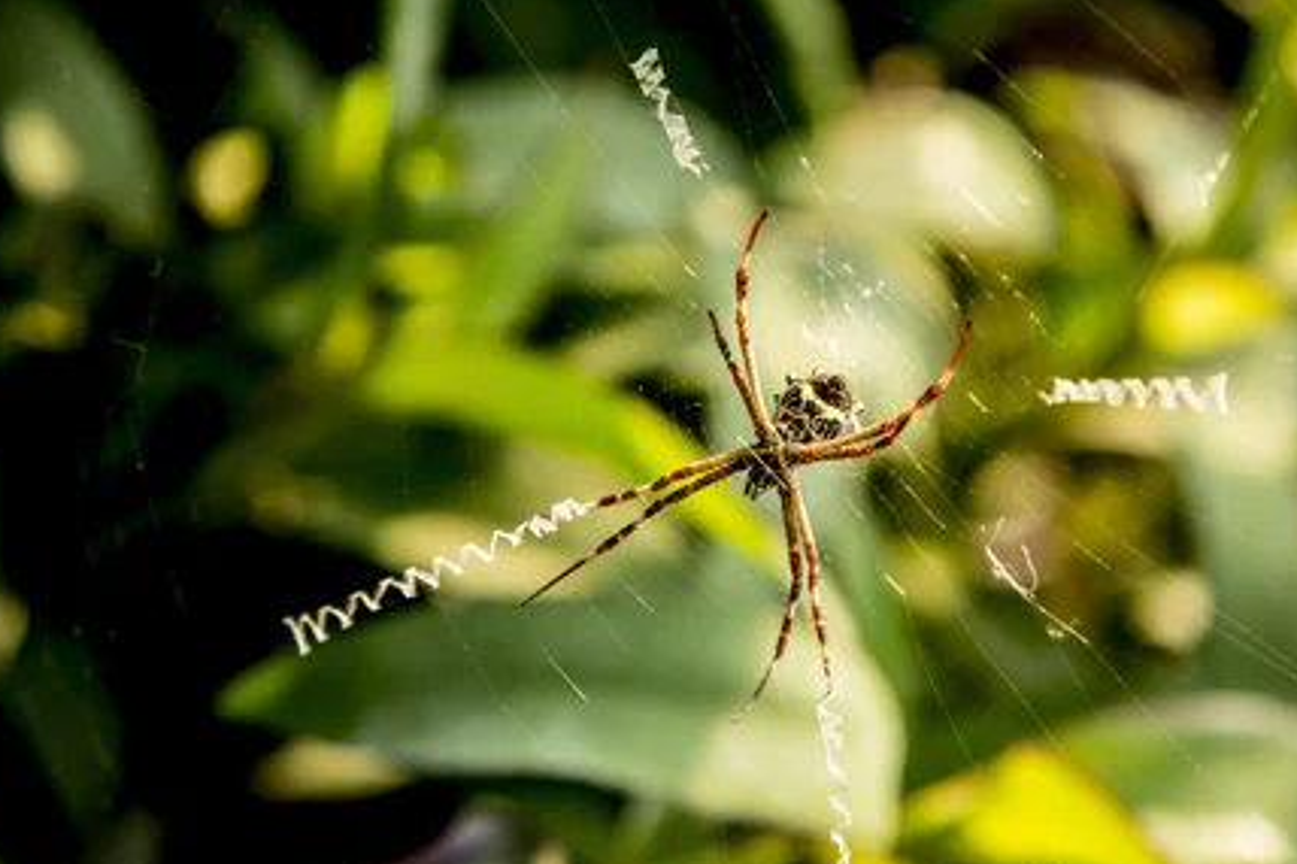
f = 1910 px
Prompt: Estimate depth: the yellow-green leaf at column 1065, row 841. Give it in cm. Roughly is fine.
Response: 20 cm

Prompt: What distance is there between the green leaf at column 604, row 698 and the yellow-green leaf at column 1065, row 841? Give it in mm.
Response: 51 mm

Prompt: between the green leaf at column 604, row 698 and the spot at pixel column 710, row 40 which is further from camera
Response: the spot at pixel column 710, row 40

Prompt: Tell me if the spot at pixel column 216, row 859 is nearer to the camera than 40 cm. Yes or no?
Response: yes

